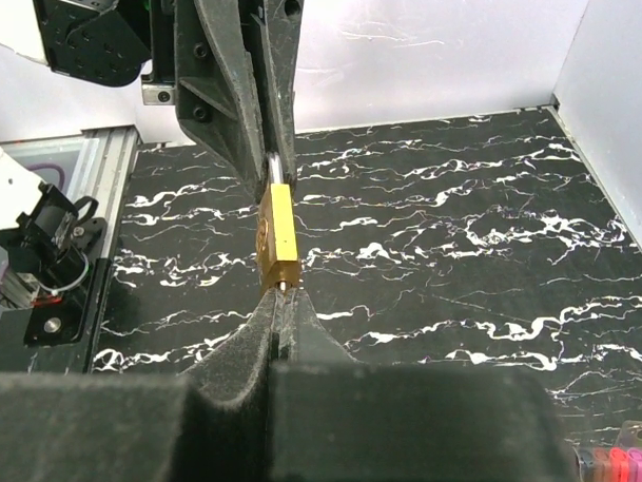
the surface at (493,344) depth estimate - 53.1 cm.
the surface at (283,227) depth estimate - 15.6 cm.
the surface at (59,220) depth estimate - 51.9 cm.
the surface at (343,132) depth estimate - 76.8 cm.
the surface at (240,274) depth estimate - 60.2 cm.
